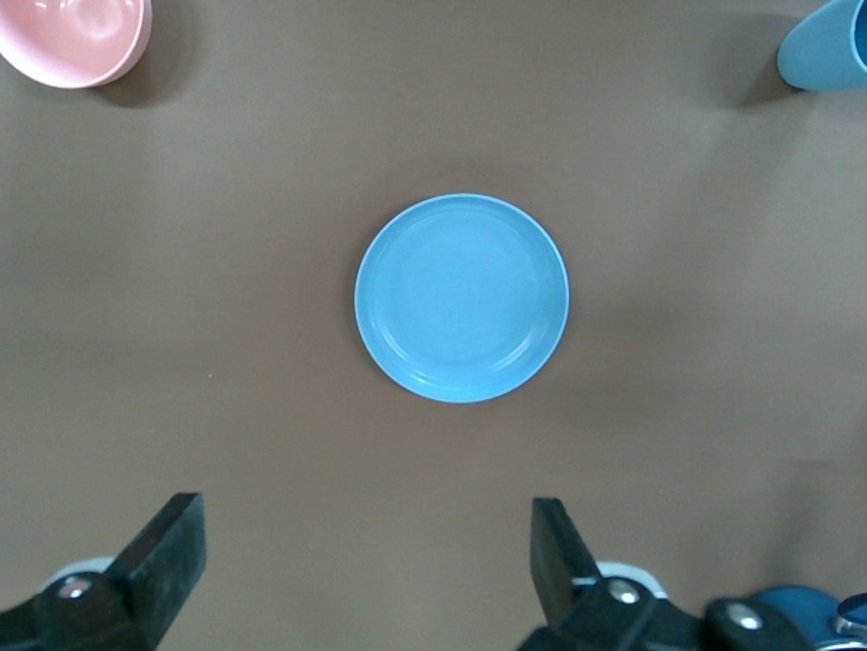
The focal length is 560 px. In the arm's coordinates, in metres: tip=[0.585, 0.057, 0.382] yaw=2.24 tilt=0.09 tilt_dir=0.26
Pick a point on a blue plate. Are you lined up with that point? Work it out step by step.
Blue plate: pixel (461, 287)
Spot straight below the gripper: (409, 290)
Gap right in the image ~ 0.050 m
Gap up in the image ~ 0.004 m
Image right, in the arm's axes = (cos(yaw), sin(yaw)) = (cos(2.24), sin(2.24)) = (-0.620, 0.784)
Image up, in the arm's axes = (-sin(yaw), cos(yaw)) = (-0.784, -0.620)
Move = gap right * image right + gap up * image up = 0.050 * (-0.620, 0.784) + 0.004 * (-0.784, -0.620) = (-0.034, 0.037) m
Target = tip + move = (0.585, 0.057) + (-0.034, 0.037) = (0.551, 0.094) m
Distance to move = sqrt((-0.034)**2 + 0.037**2) = 0.050 m
Lined up (within 0.02 m)? 0.050 >= 0.02, so no
